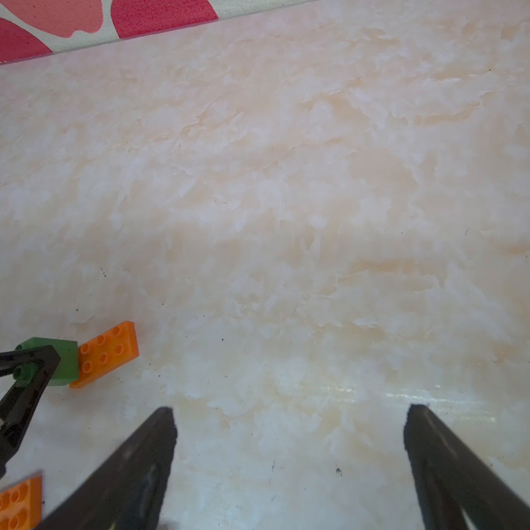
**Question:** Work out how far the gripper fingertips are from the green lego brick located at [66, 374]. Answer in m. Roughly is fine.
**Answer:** It's 0.24 m.

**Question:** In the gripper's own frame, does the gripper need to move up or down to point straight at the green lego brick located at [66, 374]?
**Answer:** You'd move down.

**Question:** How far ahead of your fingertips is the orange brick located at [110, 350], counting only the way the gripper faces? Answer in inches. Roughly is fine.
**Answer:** Close to 5 in.

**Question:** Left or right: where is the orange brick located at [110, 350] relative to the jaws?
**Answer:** left

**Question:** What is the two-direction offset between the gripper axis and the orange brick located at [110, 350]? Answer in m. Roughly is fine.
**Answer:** Shift 0.16 m to the left and 0.10 m down.

